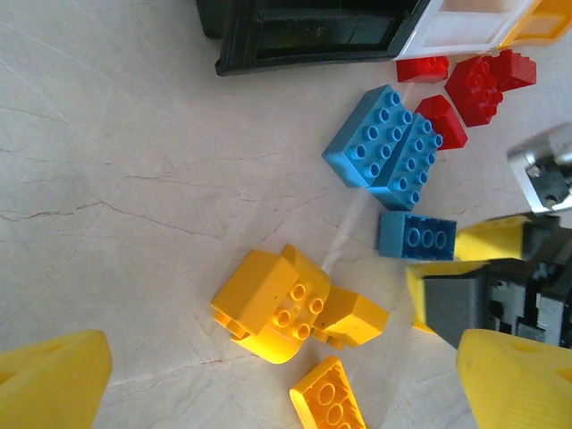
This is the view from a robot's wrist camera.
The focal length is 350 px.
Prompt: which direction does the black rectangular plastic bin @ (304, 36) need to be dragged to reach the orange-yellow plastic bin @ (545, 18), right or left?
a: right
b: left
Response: a

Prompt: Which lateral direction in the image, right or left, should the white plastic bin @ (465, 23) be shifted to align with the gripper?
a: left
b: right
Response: a

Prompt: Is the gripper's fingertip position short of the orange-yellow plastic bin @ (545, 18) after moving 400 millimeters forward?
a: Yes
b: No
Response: b

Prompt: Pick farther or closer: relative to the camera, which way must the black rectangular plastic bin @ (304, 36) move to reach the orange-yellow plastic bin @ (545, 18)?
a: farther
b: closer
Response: a

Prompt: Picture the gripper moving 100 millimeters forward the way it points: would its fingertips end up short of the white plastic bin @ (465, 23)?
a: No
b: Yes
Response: b

